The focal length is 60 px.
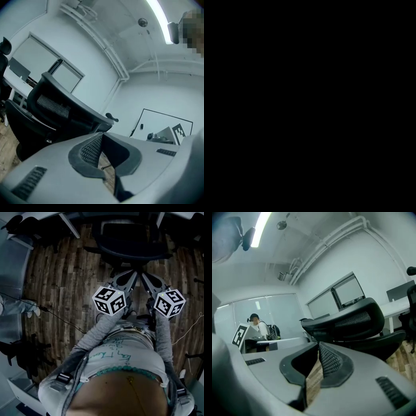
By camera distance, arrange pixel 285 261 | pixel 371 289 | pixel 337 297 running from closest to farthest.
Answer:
1. pixel 371 289
2. pixel 337 297
3. pixel 285 261

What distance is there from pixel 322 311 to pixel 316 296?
0.63 meters

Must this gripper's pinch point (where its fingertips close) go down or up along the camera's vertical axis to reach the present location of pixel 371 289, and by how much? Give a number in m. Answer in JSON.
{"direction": "up", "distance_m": 0.592}

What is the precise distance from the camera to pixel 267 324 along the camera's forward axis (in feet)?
5.48

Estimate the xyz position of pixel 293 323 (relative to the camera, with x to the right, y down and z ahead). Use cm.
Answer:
(-75.1, 36.3, 219.4)

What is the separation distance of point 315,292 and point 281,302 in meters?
1.31

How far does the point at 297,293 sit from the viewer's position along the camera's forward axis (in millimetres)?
2601

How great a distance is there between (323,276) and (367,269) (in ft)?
4.15

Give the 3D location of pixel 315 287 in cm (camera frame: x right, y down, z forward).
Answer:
(4.0, -95.1, 205.1)

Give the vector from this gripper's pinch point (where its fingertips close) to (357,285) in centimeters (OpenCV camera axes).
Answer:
(113.4, -80.8, 115.0)

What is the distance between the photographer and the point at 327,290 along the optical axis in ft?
6.20

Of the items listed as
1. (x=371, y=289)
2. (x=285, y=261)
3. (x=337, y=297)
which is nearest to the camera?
(x=371, y=289)

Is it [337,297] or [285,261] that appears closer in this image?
[337,297]

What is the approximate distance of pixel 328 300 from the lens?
6.491 feet

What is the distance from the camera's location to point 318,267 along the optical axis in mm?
1746

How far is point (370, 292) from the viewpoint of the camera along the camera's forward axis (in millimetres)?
966

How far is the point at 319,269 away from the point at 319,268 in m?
0.04

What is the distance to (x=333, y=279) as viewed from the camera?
4.982ft

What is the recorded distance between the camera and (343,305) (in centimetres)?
168.8

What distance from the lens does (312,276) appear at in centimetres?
200.3

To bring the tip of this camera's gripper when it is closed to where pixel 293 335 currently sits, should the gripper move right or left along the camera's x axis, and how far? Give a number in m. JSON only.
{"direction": "left", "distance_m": 0.758}

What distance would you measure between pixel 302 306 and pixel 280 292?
105.8cm

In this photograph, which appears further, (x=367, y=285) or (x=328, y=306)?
(x=328, y=306)

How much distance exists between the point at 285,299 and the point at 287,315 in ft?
2.05

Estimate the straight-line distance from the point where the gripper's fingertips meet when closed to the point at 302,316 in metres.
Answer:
2.43

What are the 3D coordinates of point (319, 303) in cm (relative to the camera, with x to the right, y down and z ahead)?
(20.4, -42.2, 227.6)
